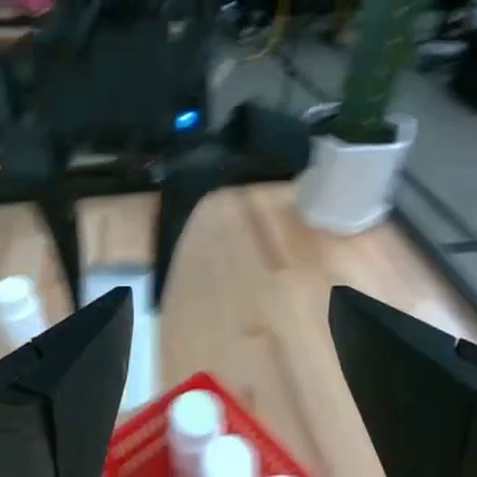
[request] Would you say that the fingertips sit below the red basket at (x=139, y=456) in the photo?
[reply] no
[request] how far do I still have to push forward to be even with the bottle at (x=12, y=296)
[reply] about 26.5 centimetres
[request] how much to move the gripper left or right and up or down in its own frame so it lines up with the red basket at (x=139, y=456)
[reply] 5.7 centimetres to the left; 21.6 centimetres down
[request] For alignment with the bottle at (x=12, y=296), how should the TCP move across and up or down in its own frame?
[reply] 18.9 centimetres to the left; 14.1 centimetres down
